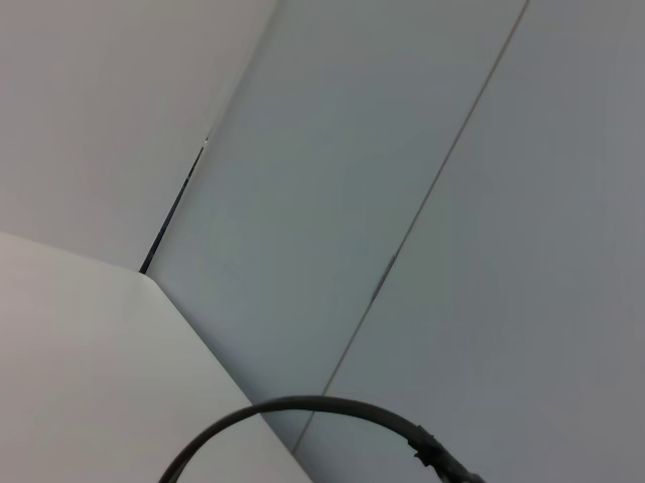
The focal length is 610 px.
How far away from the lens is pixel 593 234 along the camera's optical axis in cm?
42.3

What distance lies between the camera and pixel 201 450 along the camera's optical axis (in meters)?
0.48

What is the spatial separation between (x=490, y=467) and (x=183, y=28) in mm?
580

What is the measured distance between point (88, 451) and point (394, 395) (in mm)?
235

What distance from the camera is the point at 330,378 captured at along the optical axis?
0.56 m

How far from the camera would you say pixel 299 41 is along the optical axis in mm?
728

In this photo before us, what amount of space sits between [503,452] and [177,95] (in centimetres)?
55.7

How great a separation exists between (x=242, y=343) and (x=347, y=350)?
0.500 feet

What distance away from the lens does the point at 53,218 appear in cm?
73.6

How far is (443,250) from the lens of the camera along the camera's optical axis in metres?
0.51

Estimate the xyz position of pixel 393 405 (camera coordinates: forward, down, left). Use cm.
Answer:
(50.4, 13.4, -5.3)

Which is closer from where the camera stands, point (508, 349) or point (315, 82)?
point (508, 349)

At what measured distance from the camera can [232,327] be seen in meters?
0.68

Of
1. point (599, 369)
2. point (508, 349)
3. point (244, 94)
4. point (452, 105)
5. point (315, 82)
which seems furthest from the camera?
point (244, 94)

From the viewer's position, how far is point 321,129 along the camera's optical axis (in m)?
0.66

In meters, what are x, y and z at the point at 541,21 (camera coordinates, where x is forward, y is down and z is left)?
(0.504, -0.182, -0.174)

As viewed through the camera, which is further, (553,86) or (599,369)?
(553,86)
